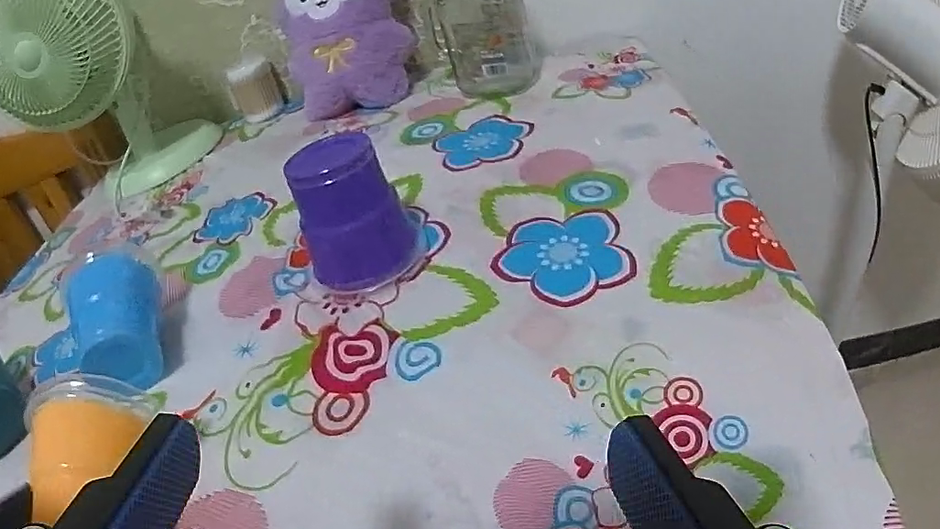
The distance of the purple cup seen at 358,230 from the blue cup seen at 114,292 is about 156 mm.
Taking its longest dimension, the purple cup seen at 358,230 measures about 92 mm.
To grasp the purple cup seen at 358,230, the gripper must open about 58 mm.
Measured from the camera, the blue cup seen at 114,292 is 313 mm away.
